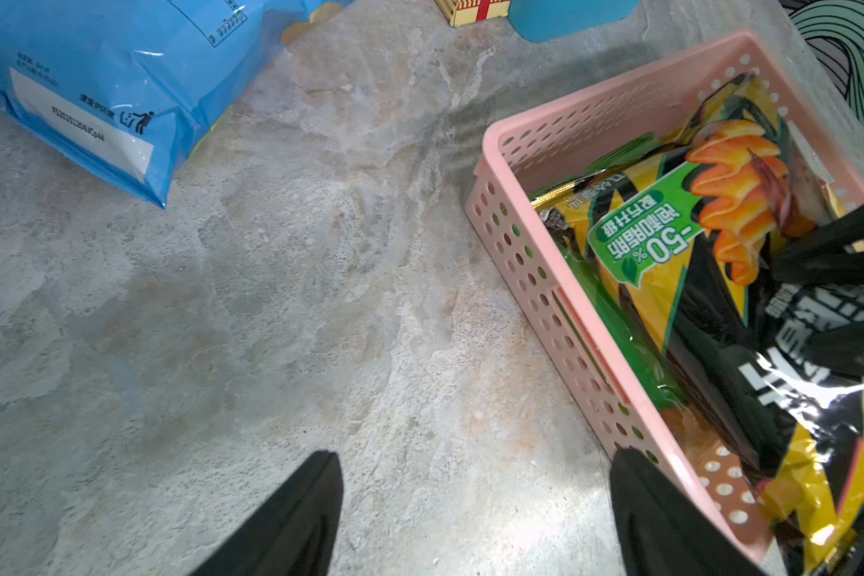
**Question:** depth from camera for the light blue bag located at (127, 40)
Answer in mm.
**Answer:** 162

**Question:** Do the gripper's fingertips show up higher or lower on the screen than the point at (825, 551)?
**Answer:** higher

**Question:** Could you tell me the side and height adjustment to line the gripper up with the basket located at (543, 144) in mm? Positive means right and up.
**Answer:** 50, 46

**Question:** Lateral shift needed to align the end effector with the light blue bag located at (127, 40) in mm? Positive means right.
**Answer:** -160

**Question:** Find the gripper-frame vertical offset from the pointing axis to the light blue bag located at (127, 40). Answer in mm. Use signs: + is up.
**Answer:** 102

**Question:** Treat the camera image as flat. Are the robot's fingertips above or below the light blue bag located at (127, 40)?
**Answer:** below

